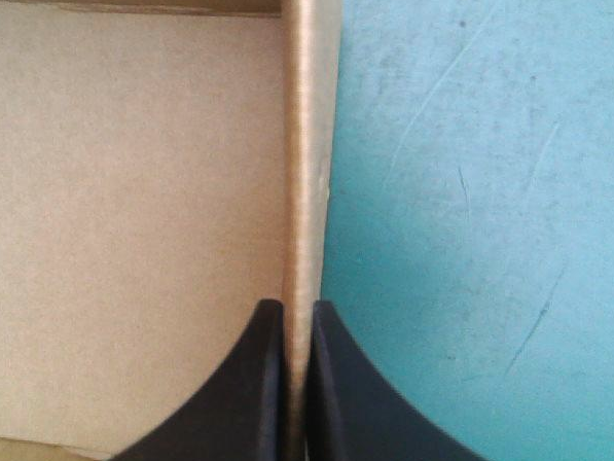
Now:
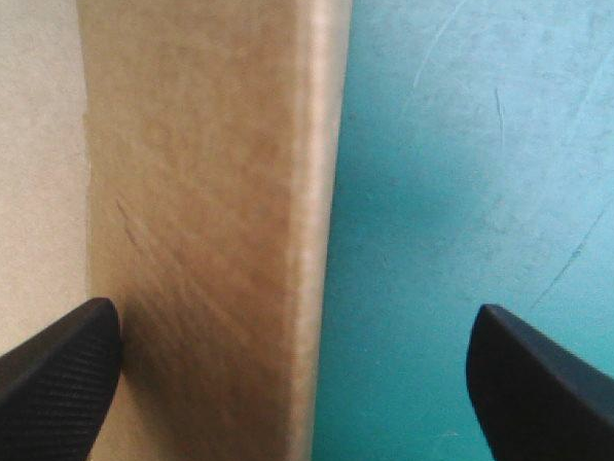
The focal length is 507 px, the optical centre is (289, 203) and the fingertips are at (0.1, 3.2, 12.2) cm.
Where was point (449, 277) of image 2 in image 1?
[433, 336]
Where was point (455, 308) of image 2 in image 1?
[439, 368]
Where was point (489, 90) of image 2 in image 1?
[453, 168]
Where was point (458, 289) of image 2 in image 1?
[441, 348]
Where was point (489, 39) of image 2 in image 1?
[450, 128]
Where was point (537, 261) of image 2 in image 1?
[510, 320]
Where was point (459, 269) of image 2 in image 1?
[441, 327]
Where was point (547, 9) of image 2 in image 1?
[495, 105]
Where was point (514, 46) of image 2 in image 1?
[471, 134]
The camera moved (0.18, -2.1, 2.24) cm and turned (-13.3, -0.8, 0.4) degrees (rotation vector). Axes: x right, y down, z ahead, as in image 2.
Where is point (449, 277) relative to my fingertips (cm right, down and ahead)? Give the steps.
Match in image 1: (433, 336)
Lens distortion: small
Corrected for the turn = (433, 336) rotated by (13.3, 0.8, -0.4) degrees = (436, 215)
Parallax in y = 215 - 277 = -62 px
Pixels from centre = 215 - 203 = 12 px
Depth = (focal length × move down - pixels from centre × move ahead) / parallax = (507 × (-2.1) - 12 × 2.24) / (-62) = (-1064.7 - 26.88) / (-62) = -1091.58 / (-62) = 17.6 cm
Right of the camera = (x - centre x) × depth / focal length = (449 - 289) × 17.6 / 507 = 5.6 cm
Down from the camera = (y - centre y) × depth / focal length = (277 - 203) × 17.6 / 507 = 2.6 cm
From the fingertips = (right, down, depth) - fingertips = (5.6, 2.6, 17.6) - (0.1, 3.2, 12.2) = (5.5, -0.6, 5.4) cm
Between the fingers? no
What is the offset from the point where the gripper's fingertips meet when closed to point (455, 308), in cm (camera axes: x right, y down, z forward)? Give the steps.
Match in image 1: (439, 368)
Lens distortion: small
Corrected for the turn = (439, 368) rotated by (13.3, 0.8, -0.4) degrees = (440, 244)
Parallax in y = 244 - 308 = -64 px
Pixels from centre = 244 - 203 = 41 px
Depth = (focal length × move down - pixels from centre × move ahead) / parallax = (507 × (-2.1) - 41 × 2.24) / (-64) = (-1064.7 - 91.84) / (-64) = -1156.54 / (-64) = 18.1 cm
Right of the camera = (x - centre x) × depth / focal length = (455 - 289) × 18.1 / 507 = 5.9 cm
Down from the camera = (y - centre y) × depth / focal length = (308 - 203) × 18.1 / 507 = 3.7 cm
From the fingertips = (right, down, depth) - fingertips = (5.9, 3.7, 18.1) - (0.1, 3.2, 12.2) = (5.8, 0.5, 5.9) cm
Between the fingers? no
